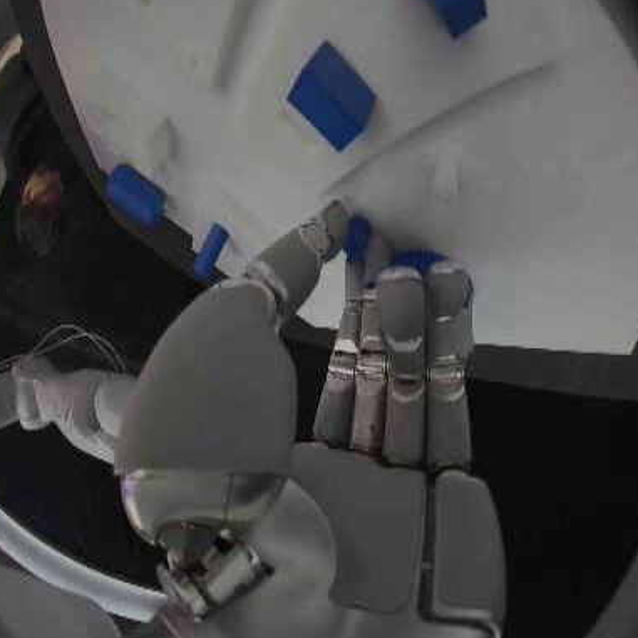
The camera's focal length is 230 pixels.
Q: Please report the distance between the lens and pixel [374, 206].
1. 64 millimetres
2. 184 millimetres
3. 108 millimetres
A: 3
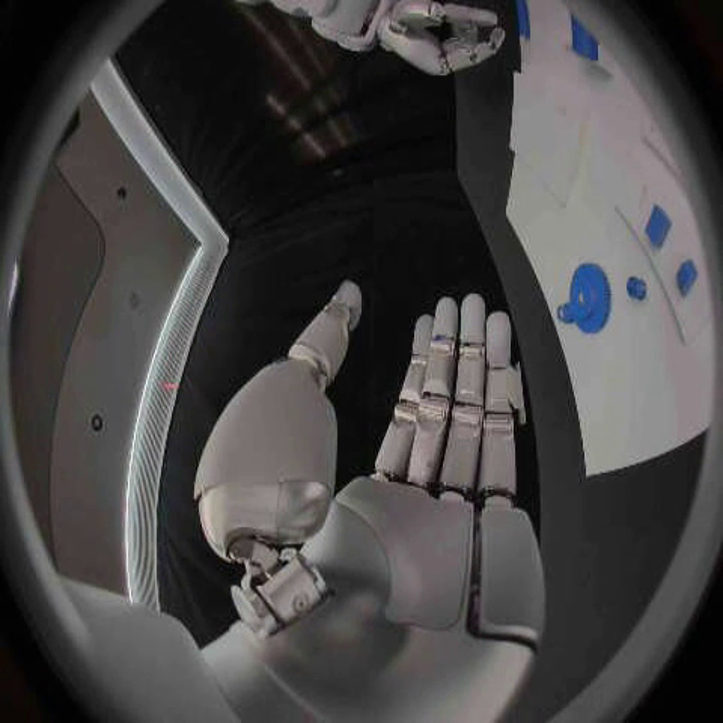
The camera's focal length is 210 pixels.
Q: Please report the distance between the lens and pixel [318, 228].
1. 583 millimetres
2. 1086 millimetres
A: 2
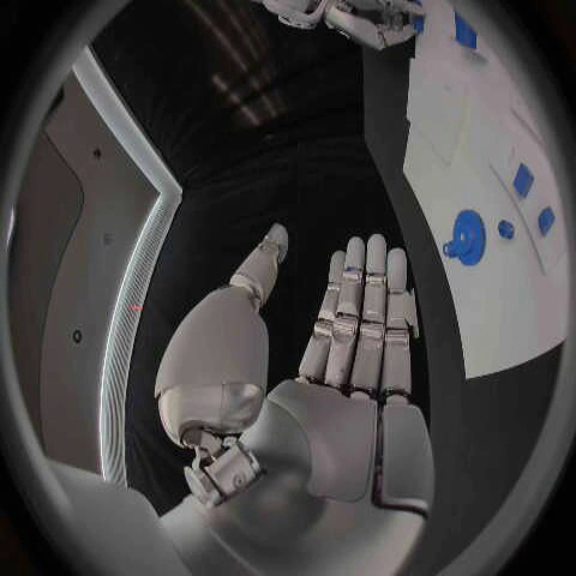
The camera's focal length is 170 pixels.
Q: Please report the distance between the lens and pixel [214, 183].
1. 797 millimetres
2. 1297 millimetres
A: 2
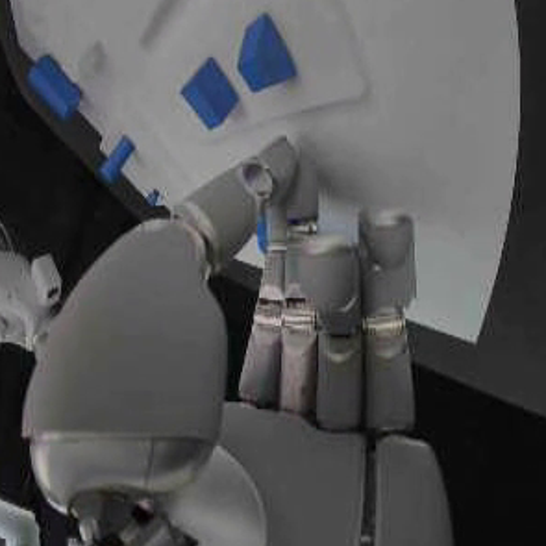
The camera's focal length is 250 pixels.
Q: Please report the distance between the lens and pixel [156, 80].
1. 130 millimetres
2. 214 millimetres
3. 352 millimetres
4. 581 millimetres
A: 1
